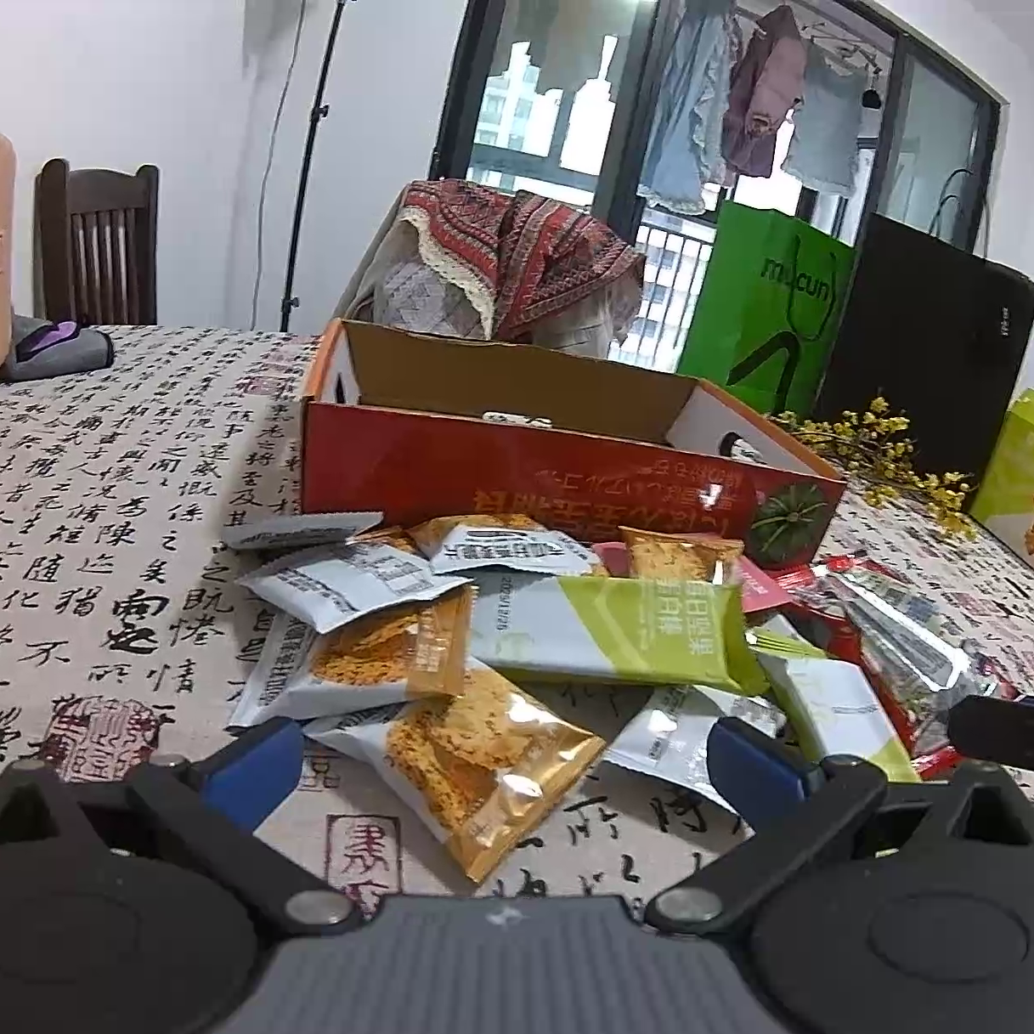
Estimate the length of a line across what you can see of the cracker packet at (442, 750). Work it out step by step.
Physical size ≈ 5.1 cm
Opposite edges: (401, 798), (506, 679)
Size in the image = √((506 − 401)² + (798 − 679)²) = 159 px
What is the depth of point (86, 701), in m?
0.187
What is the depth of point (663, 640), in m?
0.236
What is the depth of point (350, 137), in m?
1.485
